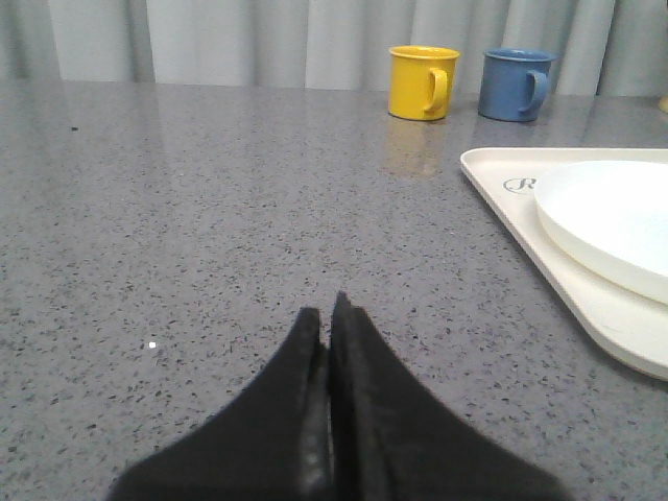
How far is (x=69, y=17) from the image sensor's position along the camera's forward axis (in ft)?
2.086

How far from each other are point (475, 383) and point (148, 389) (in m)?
0.127

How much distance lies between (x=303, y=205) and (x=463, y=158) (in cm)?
14.7

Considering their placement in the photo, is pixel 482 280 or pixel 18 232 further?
pixel 18 232

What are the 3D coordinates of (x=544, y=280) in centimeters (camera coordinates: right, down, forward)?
(11.3, 2.8, 27.7)

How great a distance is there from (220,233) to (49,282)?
0.094m

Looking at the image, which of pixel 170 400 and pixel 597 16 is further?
pixel 597 16

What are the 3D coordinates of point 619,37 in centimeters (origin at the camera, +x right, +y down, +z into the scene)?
(38.5, -25.8, 69.9)

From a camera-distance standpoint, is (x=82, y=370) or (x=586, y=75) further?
(x=586, y=75)

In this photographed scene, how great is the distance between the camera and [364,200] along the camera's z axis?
36.4 cm

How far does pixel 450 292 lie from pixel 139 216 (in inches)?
7.90

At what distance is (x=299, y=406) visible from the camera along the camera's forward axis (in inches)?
2.97

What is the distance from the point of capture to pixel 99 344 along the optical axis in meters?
0.218

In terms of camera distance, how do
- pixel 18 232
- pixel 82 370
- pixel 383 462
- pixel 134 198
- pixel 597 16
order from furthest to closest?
1. pixel 597 16
2. pixel 134 198
3. pixel 18 232
4. pixel 82 370
5. pixel 383 462

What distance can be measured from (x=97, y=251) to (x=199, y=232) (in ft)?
0.186

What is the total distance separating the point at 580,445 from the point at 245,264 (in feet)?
0.580

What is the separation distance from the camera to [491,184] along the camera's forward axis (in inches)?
15.66

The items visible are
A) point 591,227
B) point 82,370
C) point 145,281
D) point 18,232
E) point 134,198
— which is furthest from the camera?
point 134,198

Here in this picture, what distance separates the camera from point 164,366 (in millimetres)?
207

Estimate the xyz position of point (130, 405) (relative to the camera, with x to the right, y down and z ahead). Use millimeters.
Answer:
(-75, 65, 189)

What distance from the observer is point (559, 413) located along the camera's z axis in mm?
192

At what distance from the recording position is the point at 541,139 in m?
0.518

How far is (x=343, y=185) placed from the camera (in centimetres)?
38.9
